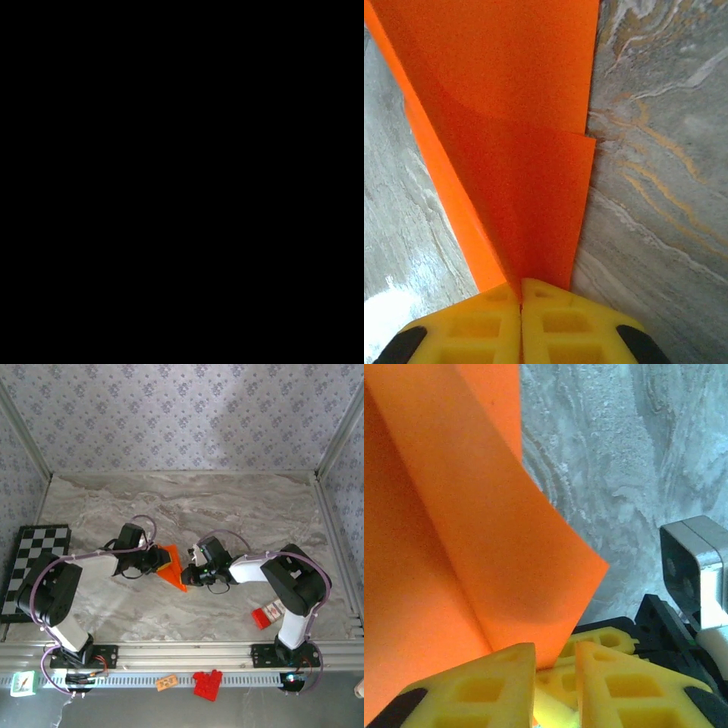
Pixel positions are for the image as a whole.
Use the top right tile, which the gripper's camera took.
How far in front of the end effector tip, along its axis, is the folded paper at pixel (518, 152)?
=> 1.4 cm forward.
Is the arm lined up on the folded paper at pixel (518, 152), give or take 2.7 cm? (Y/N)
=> N
